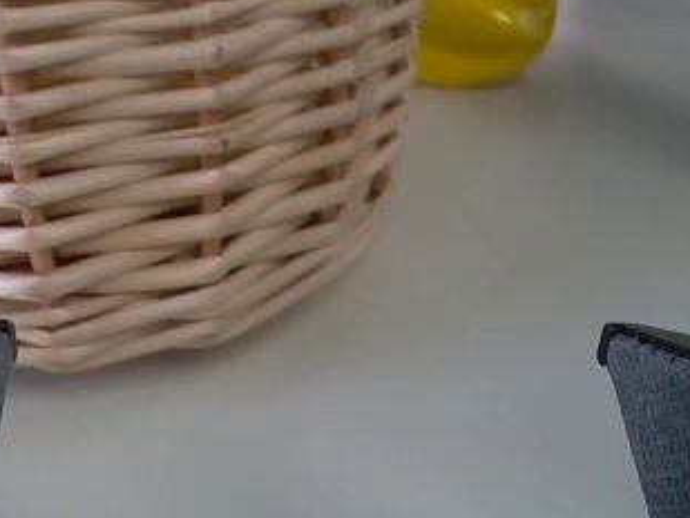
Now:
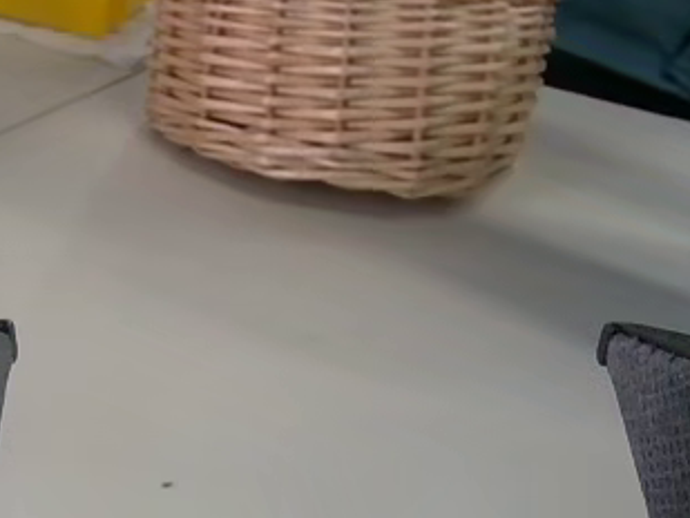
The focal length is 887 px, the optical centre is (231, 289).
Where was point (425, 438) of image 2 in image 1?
[568, 180]
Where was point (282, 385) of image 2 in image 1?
[451, 130]
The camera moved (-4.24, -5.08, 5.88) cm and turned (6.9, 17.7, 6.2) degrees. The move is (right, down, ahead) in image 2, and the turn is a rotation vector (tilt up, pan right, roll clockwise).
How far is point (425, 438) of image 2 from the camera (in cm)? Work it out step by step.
Match in image 1: (568, 180)
Lens distortion: small
With the camera's turn undone = (568, 180) rotated by (-6.9, -17.7, -6.2) degrees = (271, 272)
Disparity in y = 272 − 438 = -166 px
Pixels from centre = 272 − 289 = -17 px
Depth = (focal length × move down − pixels from centre × move ahead) ÷ disparity = (887 × (-5.08) − (-17) × 5.88) ÷ (-166) = (-4505.96 − (-99.96)) ÷ (-166) = -4406 ÷ (-166) = 26.5 cm
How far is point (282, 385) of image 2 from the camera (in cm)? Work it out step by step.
Match in image 1: (451, 130)
Lens distortion: small
With the camera's turn undone = (451, 130) rotated by (-6.9, -17.7, -6.2) degrees = (160, 234)
Disparity in y = 234 − 385 = -151 px
Pixels from centre = 234 − 289 = -55 px
Depth = (focal length × move down − pixels from centre × move ahead) ÷ disparity = (887 × (-5.08) − (-55) × 5.88) ÷ (-151) = (-4505.96 − (-323.4)) ÷ (-151) = -4182.56 ÷ (-151) = 27.7 cm
